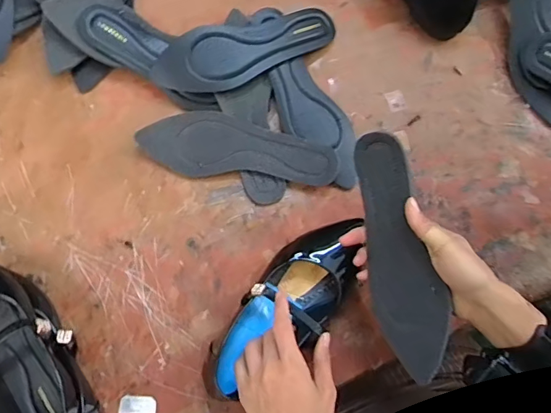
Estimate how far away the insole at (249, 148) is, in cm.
55.2
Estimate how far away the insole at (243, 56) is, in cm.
56.6
